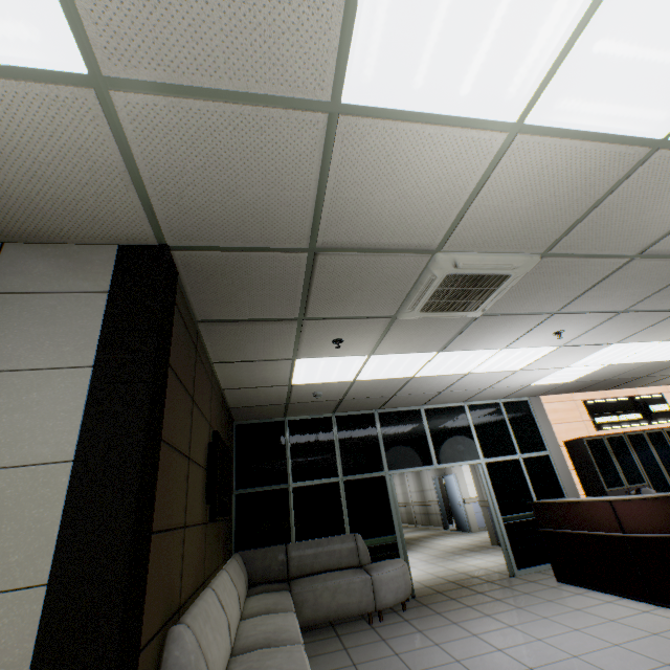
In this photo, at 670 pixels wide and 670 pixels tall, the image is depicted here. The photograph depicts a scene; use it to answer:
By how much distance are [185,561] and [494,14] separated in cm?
370

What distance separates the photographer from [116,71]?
136 cm

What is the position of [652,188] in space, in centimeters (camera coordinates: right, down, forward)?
(222, -102, 234)

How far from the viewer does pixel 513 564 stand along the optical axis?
6.29 meters

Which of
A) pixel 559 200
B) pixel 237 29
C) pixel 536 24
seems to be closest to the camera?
pixel 237 29

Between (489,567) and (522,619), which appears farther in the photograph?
(489,567)

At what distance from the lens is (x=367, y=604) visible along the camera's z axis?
193 inches

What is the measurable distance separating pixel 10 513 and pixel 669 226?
467 centimetres

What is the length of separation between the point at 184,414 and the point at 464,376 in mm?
4688

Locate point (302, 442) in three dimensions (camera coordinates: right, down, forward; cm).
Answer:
(-66, 214, 669)

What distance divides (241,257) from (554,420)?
837cm

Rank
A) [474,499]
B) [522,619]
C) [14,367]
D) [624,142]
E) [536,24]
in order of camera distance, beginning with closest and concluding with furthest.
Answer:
[536,24], [14,367], [624,142], [522,619], [474,499]

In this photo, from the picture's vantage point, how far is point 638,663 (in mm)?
3018

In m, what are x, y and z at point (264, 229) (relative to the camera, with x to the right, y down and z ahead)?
(-0.47, -0.70, 2.22)

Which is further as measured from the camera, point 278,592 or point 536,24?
point 278,592

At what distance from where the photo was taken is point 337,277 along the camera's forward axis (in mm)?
2805

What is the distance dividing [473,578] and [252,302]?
6.95 m

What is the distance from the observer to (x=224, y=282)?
267 centimetres

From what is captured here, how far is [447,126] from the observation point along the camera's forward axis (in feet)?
5.75

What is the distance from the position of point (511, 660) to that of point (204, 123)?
17.1 feet

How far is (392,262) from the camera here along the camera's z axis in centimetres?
271

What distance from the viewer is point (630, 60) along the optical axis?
157 cm

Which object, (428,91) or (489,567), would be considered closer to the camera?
(428,91)
